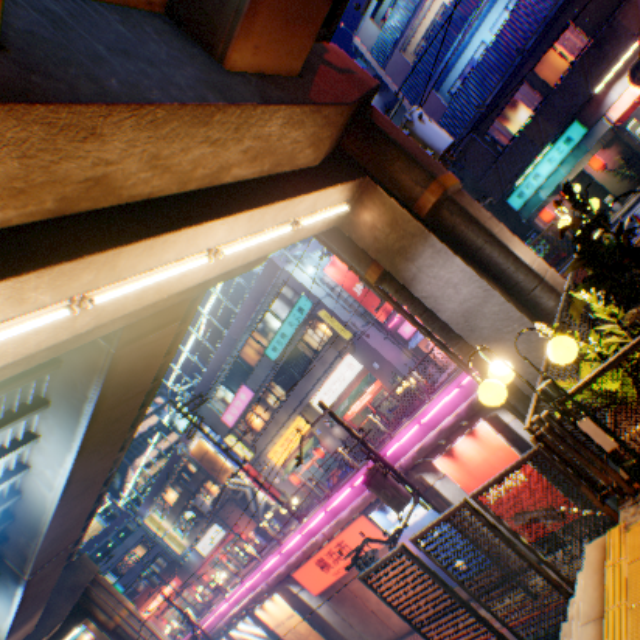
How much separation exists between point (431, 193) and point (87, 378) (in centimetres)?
949

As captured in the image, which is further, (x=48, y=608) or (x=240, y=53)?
(x=48, y=608)

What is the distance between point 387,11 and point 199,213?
89.3 feet

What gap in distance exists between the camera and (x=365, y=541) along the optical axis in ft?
44.7

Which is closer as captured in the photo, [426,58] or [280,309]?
[426,58]

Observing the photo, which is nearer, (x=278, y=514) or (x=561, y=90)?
(x=561, y=90)

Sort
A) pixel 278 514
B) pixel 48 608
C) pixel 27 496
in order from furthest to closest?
1. pixel 278 514
2. pixel 48 608
3. pixel 27 496

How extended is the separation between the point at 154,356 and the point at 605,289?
1108 cm

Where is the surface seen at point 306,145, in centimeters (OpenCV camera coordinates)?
(-18, -332, 988)

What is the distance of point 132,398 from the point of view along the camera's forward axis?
14.9 m

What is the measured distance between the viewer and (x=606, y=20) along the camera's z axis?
18.3 m

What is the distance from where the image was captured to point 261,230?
9387 mm

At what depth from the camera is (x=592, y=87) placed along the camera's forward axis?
63.0 feet

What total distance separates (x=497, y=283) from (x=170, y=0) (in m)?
8.39

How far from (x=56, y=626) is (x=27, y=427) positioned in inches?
806

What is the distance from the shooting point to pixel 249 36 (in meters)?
7.89

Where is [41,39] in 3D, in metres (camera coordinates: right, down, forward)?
(-2.86, -2.91, 5.84)

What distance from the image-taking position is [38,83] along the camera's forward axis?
5.25 m

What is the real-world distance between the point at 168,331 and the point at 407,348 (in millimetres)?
20158

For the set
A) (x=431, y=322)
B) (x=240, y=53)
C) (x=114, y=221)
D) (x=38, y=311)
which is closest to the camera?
(x=38, y=311)

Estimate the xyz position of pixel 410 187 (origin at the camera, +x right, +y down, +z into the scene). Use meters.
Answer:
(2.25, -3.15, 11.95)

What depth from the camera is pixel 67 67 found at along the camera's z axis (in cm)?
572

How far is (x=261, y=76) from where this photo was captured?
28.1 ft
